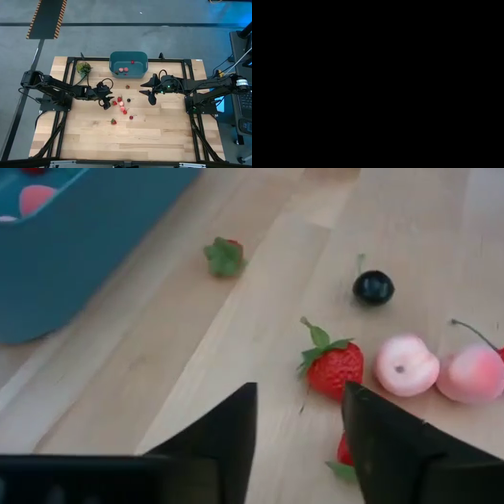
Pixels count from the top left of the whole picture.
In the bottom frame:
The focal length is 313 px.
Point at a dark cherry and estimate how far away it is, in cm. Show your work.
Location: (374, 288)
Opposite edges: (358, 297), (378, 271)
Apparent size = √((378 - 358)² + (297 - 271)²) = 33 px
Physical size ≈ 2.2 cm
Depth = focal length · physical size / apparent size = 313 · 2.2 / 33 = 20.9 cm
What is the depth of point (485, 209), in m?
0.261
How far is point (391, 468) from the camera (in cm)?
6.8
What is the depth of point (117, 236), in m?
0.207
